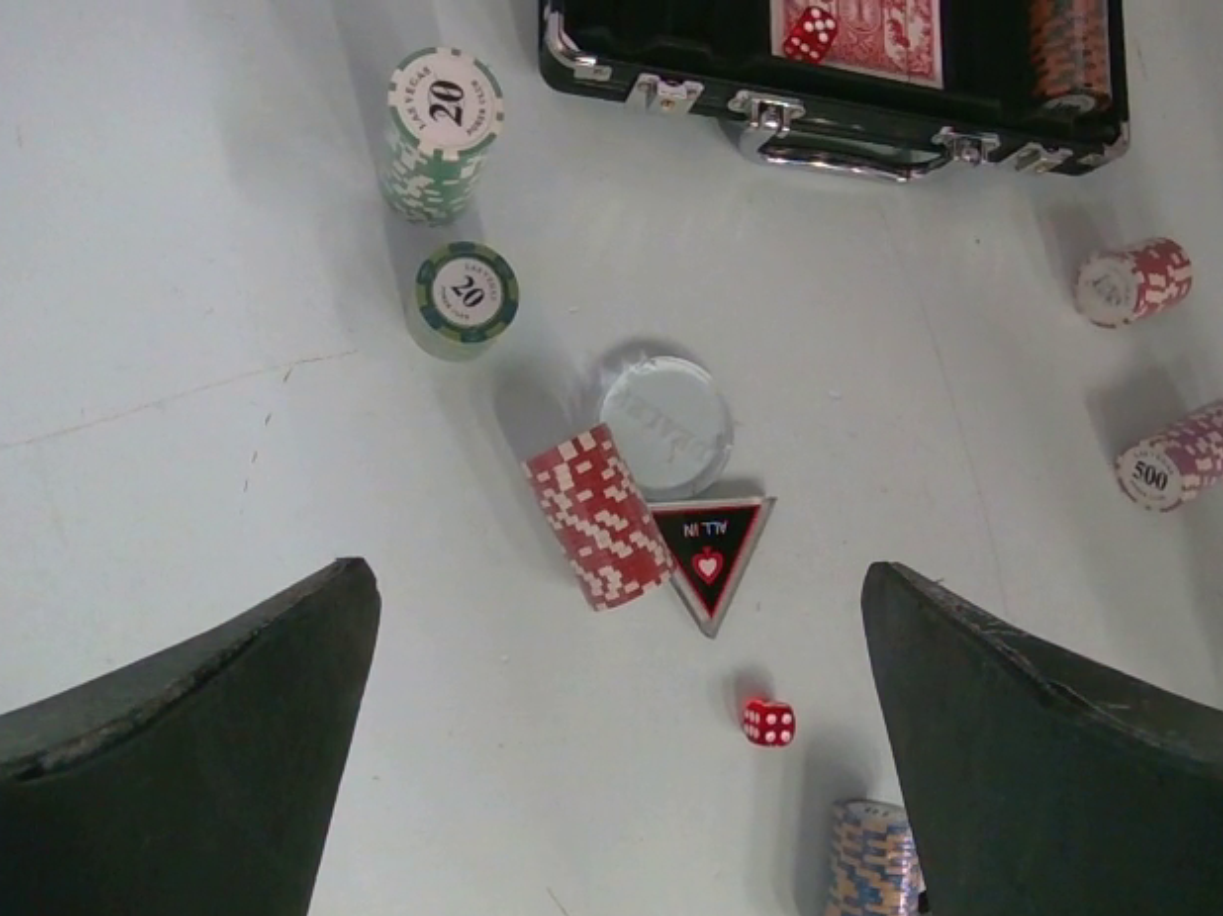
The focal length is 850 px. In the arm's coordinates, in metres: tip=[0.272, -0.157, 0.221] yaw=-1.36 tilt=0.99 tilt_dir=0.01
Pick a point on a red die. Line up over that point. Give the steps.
Red die: at (768, 721)
Spot straight below the gripper: (466, 558)
Error right in the image ≈ 0.133 m
Error up in the image ≈ -0.073 m
Image right, in the arm's axes = (cos(yaw), sin(yaw)) = (cos(-1.36), sin(-1.36)) = (0.209, -0.978)
Image up, in the arm's axes = (-sin(yaw), cos(yaw)) = (0.978, 0.209)
Move = error right × image right + error up × image up = 0.133 × (0.209, -0.978) + (-0.073) × (0.978, 0.209) = (-0.044, -0.145) m
Target = tip + move = (0.272, -0.157) + (-0.044, -0.145) = (0.228, -0.302) m
Distance to move = √((-0.044)² + (-0.145)²) = 0.152 m
Lined up to begin with (within 0.02 m)? 0.152 ≥ 0.02, so no
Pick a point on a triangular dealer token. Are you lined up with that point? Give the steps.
Triangular dealer token: at (709, 529)
Spot straight below the gripper: (466, 558)
Error right in the image ≈ 0.107 m
Error up in the image ≈ 0.012 m
Image right, in the arm's axes = (cos(yaw), sin(yaw)) = (cos(-1.36), sin(-1.36)) = (0.209, -0.978)
Image up, in the arm's axes = (-sin(yaw), cos(yaw)) = (0.978, 0.209)
Move = error right × image right + error up × image up = 0.107 × (0.209, -0.978) + 0.012 × (0.978, 0.209) = (0.034, -0.102) m
Target = tip + move = (0.272, -0.157) + (0.034, -0.102) = (0.306, -0.259) m
Distance to move = √(0.034² + (-0.102)²) = 0.108 m
Lined up (within 0.02 m)? 0.108 ≥ 0.02, so no
